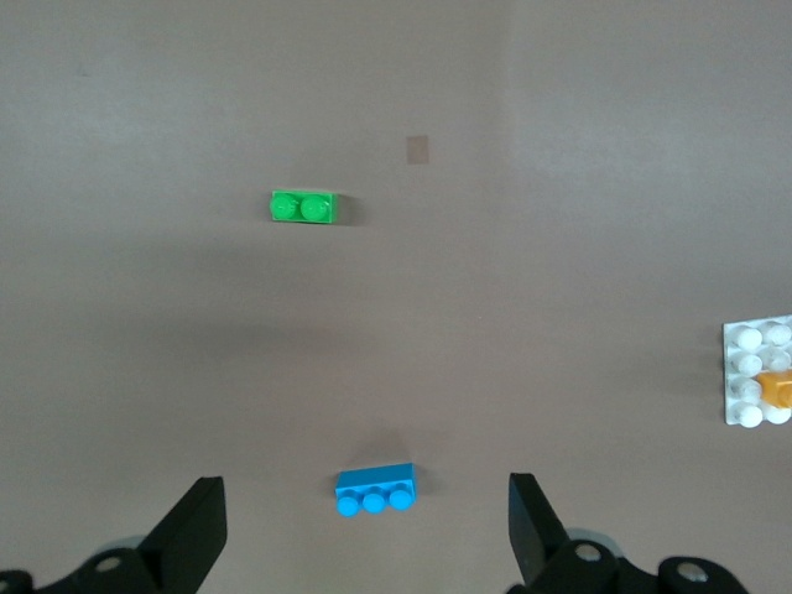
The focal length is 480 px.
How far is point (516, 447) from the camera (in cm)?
59.1
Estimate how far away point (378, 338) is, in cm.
56.8
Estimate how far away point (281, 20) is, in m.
0.496
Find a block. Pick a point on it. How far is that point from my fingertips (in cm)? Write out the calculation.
Where the fingertips would meet: at (369, 483), depth ≈ 16.4 cm
Block: at (380, 488), depth ≈ 57.1 cm
Ahead = object depth - fingertip depth = 57.1 - 16.4 = 40.7 cm
Right of the fingertips ≈ -1.3 cm
Down from the fingertips ≈ 15.9 cm
Distance = √(ahead² + right² + down²) = √(40.7² + (-1.3)² + 15.9²) = 43.7 cm
